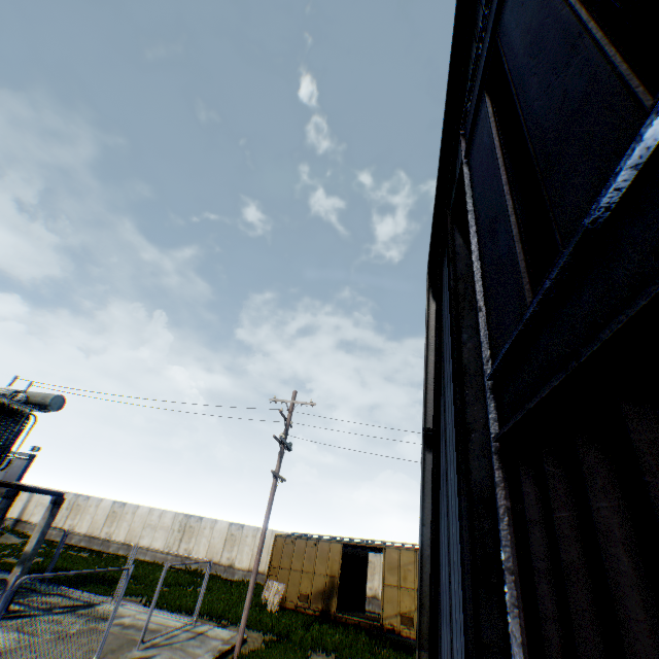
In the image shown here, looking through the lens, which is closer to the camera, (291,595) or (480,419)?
(480,419)

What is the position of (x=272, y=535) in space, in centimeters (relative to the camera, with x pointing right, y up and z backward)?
(-451, -1631, -2603)

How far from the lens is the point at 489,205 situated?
172 inches

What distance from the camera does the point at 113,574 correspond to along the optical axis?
18500 mm

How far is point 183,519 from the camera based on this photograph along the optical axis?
27.5m

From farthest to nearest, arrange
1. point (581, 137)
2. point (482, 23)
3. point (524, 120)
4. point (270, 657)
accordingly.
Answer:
point (270, 657), point (482, 23), point (524, 120), point (581, 137)

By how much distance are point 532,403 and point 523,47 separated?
3642 mm

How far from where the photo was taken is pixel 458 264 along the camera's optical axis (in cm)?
734

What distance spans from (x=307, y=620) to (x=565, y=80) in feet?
68.7

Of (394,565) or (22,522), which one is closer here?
(394,565)

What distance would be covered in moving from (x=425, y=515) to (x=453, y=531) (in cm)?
226

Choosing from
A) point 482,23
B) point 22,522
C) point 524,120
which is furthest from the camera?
point 22,522

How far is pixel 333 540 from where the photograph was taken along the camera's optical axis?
19094 mm

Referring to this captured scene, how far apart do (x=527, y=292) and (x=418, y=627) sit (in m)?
8.34

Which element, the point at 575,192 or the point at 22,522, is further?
the point at 22,522

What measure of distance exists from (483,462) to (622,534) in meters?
3.74

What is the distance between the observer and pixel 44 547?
24.2 m

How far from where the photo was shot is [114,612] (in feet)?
29.7

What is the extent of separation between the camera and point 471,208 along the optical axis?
534 centimetres

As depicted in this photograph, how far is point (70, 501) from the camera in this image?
1160 inches

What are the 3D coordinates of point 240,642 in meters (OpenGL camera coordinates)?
(-3.09, -10.84, -11.43)

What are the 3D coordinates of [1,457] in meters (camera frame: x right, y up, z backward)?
(-13.37, -5.22, -13.43)

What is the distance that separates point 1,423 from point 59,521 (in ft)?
73.7
